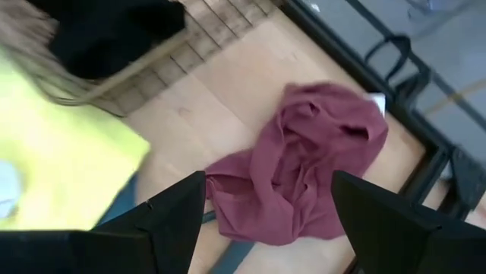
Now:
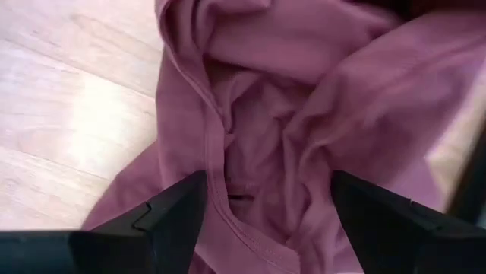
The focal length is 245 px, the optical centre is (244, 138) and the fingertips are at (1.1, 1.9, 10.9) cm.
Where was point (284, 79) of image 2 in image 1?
[307, 141]
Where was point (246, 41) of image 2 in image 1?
[300, 125]
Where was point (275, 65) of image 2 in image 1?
[306, 135]
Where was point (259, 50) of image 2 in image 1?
[303, 129]
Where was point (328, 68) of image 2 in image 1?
[324, 141]
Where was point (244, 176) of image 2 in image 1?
[280, 175]
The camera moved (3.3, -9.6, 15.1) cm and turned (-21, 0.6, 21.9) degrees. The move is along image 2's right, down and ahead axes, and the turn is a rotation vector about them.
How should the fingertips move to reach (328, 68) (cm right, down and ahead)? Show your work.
Match in image 1: (324, 141)
Lens distortion: small
With the camera's turn undone = (324, 141) rotated by (21, -0.6, -21.9) degrees = (305, 16)
Parallax in y = 16 − 68 = -52 px
Pixels from centre = 16 − 138 = -122 px
Depth = (focal length × move down − pixels from centre × move ahead) ÷ parallax = (245 × (-9.6) − (-122) × 15.1) ÷ (-52) = (-2352 − (-1842.2)) ÷ (-52) = -509.8 ÷ (-52) = 9.8 cm
Right of the camera = (x − centre x) × depth ÷ focal length = (328 − 244) × 9.8 ÷ 245 = 3.4 cm
Down from the camera = (y − centre y) × depth ÷ focal length = (68 − 138) × 9.8 ÷ 245 = -2.8 cm
Offset = (right, down, depth) − fingertips = (3.4, -2.8, 9.8) − (1.1, 1.9, 10.9) = (2.3, -4.7, -1.1) cm
If I closed now, would that point be between the fingertips? no
